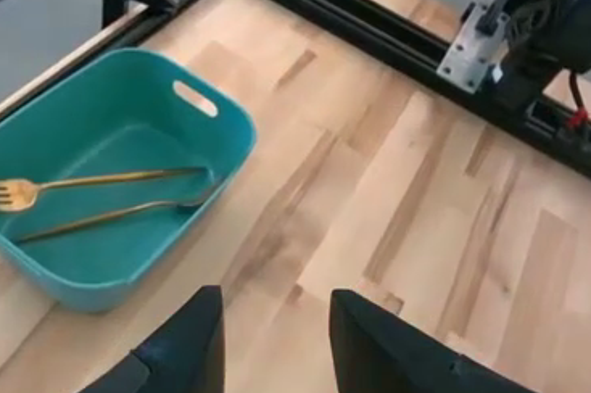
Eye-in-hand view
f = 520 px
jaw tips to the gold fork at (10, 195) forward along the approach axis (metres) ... 0.256
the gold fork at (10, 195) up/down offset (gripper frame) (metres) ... 0.054 down
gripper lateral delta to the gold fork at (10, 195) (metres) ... 0.168 to the left
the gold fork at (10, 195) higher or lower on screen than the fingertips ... higher
